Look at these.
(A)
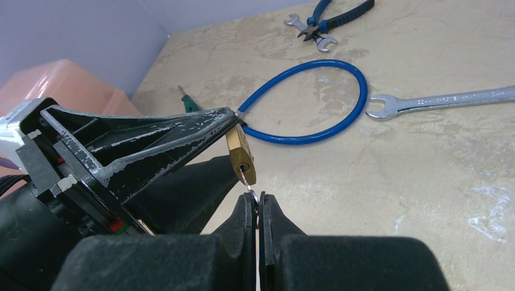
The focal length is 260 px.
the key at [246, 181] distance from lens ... 0.17m
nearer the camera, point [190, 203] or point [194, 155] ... Point [194, 155]
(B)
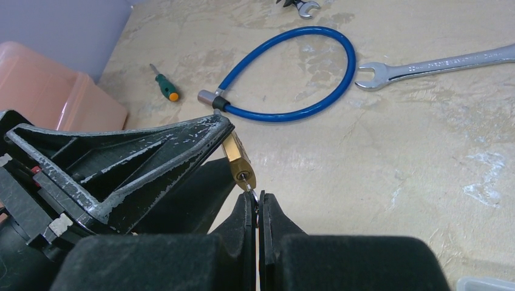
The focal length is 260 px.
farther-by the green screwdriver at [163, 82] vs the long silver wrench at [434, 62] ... 0.18m
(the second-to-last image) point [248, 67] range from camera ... 0.57m
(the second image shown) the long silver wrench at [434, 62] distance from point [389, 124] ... 0.10m
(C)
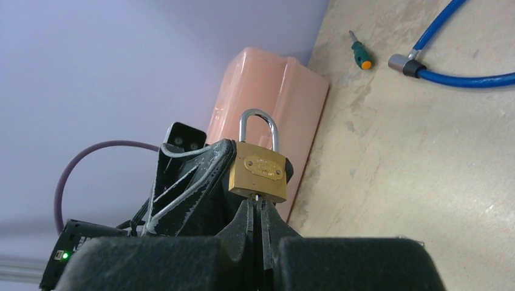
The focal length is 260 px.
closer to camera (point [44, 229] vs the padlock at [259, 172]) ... The padlock at [259, 172]
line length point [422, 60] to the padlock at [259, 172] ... 0.36m
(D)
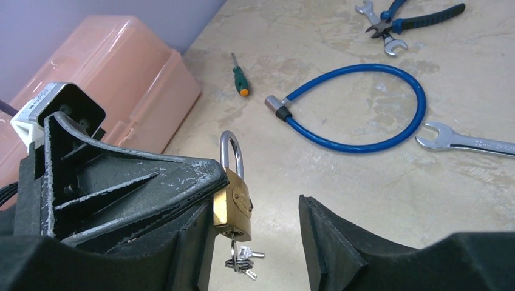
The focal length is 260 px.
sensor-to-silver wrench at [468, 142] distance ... 0.34m
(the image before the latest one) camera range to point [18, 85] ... 0.59m
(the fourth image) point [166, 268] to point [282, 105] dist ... 0.43m
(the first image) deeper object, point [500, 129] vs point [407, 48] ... Point [407, 48]
